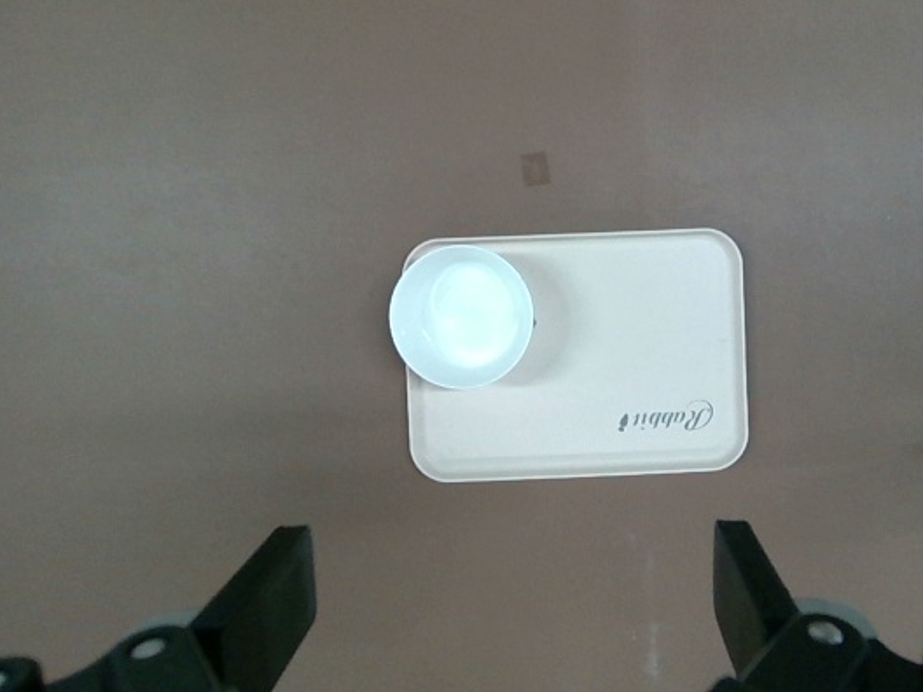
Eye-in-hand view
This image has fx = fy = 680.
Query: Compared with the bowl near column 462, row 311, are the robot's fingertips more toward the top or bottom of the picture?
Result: The robot's fingertips are nearer the bottom of the picture than the bowl near column 462, row 311.
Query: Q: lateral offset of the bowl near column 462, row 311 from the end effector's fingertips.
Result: That's 7.6 cm to the left.
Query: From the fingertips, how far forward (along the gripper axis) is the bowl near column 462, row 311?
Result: Around 43.4 cm to go.
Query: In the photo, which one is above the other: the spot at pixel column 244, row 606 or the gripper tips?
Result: The gripper tips appear above the spot at pixel column 244, row 606 in the photo.
